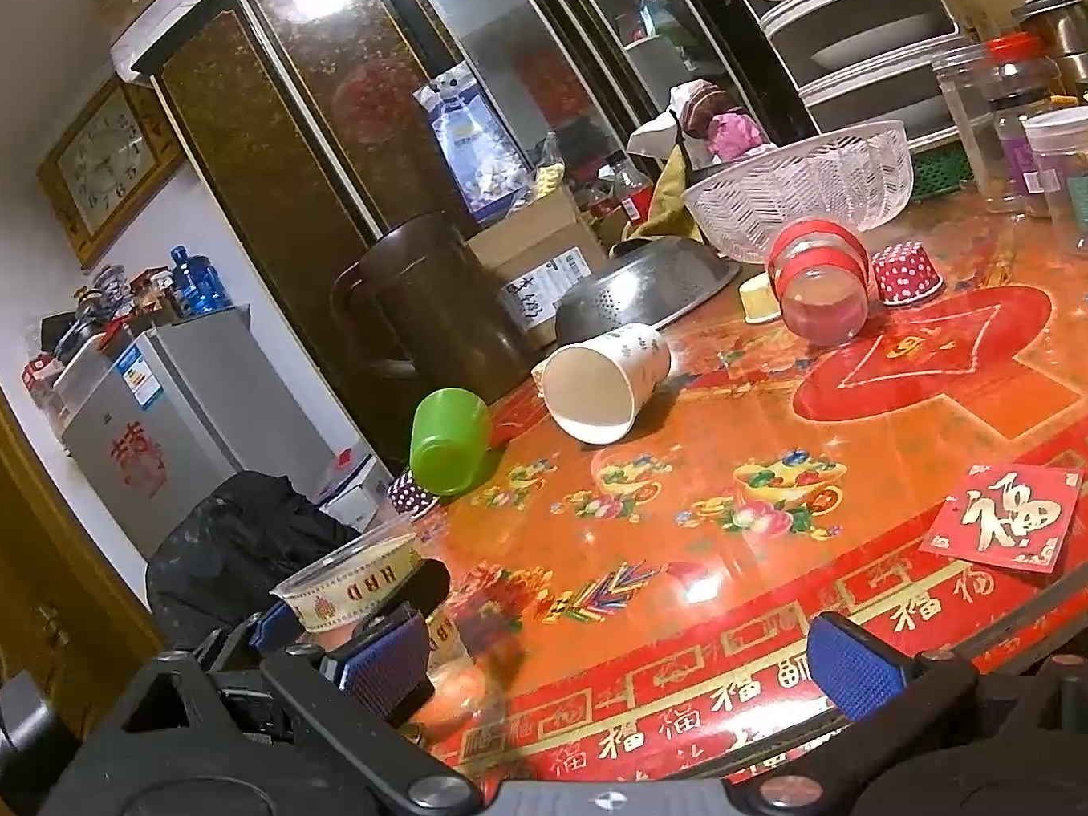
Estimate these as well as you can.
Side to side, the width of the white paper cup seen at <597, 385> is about 6.7 cm.
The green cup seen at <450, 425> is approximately 6.5 cm in width.
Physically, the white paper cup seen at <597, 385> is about 9.4 cm in length.
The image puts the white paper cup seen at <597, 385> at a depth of 39.7 cm.
